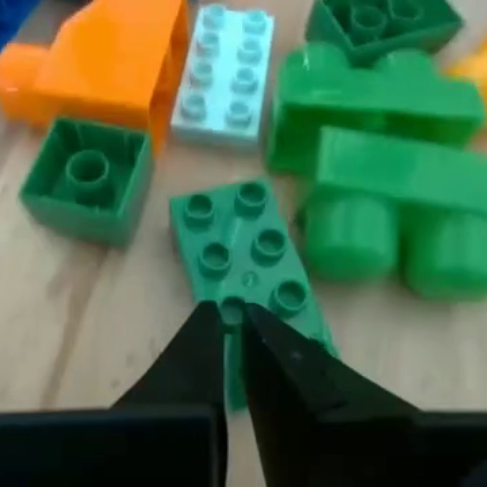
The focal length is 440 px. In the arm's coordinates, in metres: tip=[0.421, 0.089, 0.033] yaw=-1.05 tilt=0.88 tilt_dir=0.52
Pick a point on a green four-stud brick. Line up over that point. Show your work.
Green four-stud brick: at (248, 257)
Going straight down, the gripper lands at: (228, 351)
Error right in the picture ≈ 0.006 m
Error up in the picture ≈ 0.022 m
Picture right, in the arm's axes = (cos(yaw), sin(yaw)) = (cos(-1.05), sin(-1.05)) = (0.498, -0.867)
Picture up, in the arm's axes = (-sin(yaw), cos(yaw)) = (0.867, 0.498)
Move = error right * picture right + error up * picture up = 0.006 * (0.498, -0.867) + 0.022 * (0.867, 0.498) = (0.022, 0.006) m
Goal = tip + move = (0.421, 0.089) + (0.022, 0.006) = (0.443, 0.095) m
Length of the move = sqrt(0.022^2 + 0.006^2) = 0.023 m
Lined up before moving (within 0.02 m)? 0.023 >= 0.02, so no
